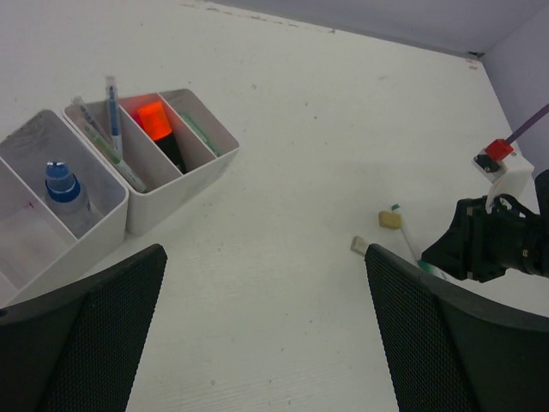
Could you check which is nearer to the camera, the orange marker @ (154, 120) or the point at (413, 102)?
In the depth comparison of the orange marker @ (154, 120) and the point at (413, 102), the closer one is the orange marker @ (154, 120).

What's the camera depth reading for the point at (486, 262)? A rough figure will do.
Along the camera's viewing axis, the point at (486, 262) is 0.39 metres out.

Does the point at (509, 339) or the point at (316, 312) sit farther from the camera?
From the camera's viewpoint, the farther of the point at (509, 339) and the point at (316, 312) is the point at (316, 312).

